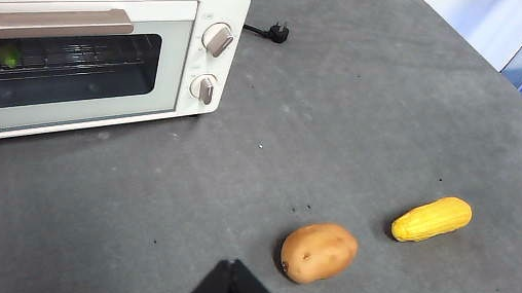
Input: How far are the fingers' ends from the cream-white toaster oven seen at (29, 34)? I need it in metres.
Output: 0.371m
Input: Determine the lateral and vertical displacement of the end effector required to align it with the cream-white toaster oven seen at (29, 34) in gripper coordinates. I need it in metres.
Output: 0.178m left, then 0.048m up
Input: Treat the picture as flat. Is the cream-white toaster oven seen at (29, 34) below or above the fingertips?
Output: above
